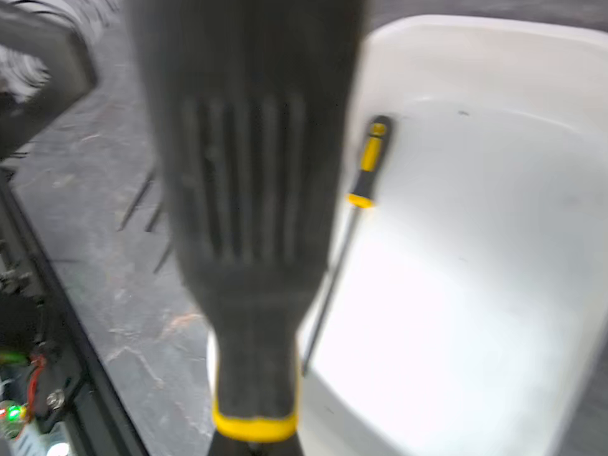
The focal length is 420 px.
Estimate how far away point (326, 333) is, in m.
0.276
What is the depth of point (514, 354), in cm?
21.6
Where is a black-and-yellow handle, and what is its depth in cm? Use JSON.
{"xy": [361, 193], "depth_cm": 27.9}
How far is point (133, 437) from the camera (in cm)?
33.7
